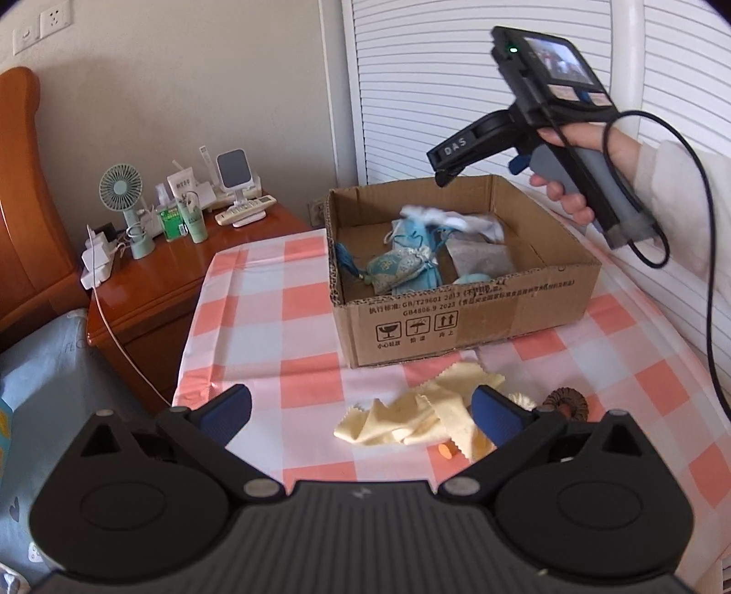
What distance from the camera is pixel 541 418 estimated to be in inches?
3.36

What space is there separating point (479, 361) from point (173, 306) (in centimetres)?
49.4

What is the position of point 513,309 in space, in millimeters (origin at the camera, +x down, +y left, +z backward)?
(2, -134, -279)

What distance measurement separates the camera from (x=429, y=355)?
302 mm

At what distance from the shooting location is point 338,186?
1.08 m

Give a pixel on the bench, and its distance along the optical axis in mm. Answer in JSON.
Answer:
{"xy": [293, 293], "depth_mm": 398}

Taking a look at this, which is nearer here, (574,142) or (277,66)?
(574,142)

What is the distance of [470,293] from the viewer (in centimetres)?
26.0

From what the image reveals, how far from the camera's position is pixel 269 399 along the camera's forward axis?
0.937 feet

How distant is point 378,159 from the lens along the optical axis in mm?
935

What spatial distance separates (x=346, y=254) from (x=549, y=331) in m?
0.23

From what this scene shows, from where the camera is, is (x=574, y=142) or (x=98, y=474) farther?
(x=574, y=142)

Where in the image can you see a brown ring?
(566, 402)

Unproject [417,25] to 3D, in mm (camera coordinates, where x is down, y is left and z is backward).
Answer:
(-626, -124, -557)

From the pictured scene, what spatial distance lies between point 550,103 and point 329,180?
3.116 feet

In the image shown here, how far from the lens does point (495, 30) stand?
17.4 centimetres

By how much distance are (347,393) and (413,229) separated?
225 mm

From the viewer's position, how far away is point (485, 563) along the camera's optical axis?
1.55 inches

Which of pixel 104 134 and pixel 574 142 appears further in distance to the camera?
pixel 104 134
